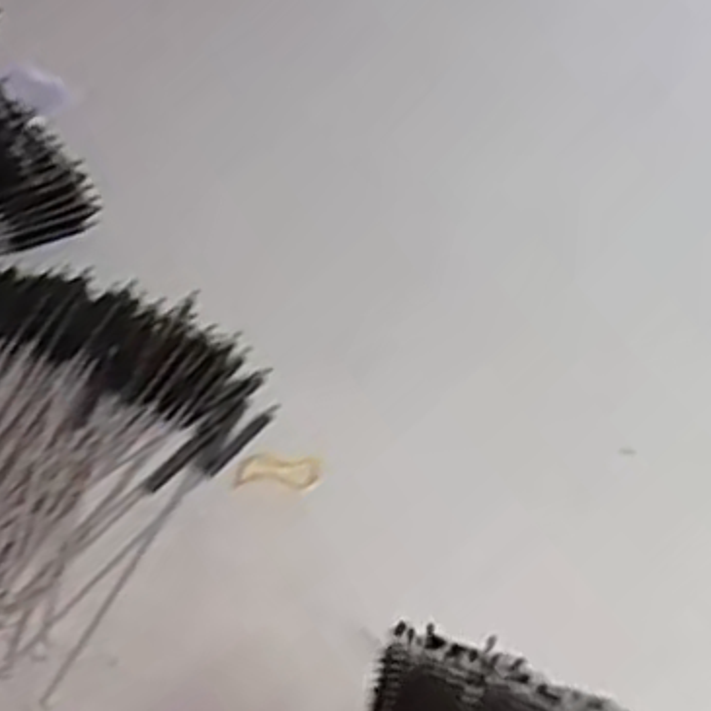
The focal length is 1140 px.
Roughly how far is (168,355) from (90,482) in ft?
0.269

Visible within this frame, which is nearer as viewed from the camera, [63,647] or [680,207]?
[63,647]

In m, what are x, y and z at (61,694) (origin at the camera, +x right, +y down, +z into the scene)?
(-0.132, 0.152, 0.503)

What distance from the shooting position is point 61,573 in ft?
1.787

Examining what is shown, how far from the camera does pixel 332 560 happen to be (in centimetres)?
53.7

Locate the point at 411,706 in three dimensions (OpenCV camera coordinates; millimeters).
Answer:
(16, 103, 336)

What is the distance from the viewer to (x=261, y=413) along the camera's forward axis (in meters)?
0.603

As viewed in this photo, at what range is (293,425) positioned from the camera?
1.959 ft

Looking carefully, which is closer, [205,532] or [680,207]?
[205,532]

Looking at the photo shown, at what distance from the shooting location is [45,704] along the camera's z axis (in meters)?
0.497

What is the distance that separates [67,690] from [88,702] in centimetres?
1.2

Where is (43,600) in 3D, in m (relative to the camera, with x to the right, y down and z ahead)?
(-0.148, 0.117, 0.534)

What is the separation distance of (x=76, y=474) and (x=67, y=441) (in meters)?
0.020

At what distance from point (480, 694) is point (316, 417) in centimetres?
28.8

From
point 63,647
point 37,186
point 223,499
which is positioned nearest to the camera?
point 63,647

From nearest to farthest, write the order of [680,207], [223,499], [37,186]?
[223,499], [37,186], [680,207]

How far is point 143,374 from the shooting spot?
2.001 ft

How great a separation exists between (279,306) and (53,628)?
0.726 feet

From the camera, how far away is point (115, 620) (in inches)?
20.78

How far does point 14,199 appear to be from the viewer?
68.5 cm

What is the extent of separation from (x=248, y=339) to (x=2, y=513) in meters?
0.159

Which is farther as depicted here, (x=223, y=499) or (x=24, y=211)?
(x=24, y=211)

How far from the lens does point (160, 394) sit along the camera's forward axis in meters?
0.605
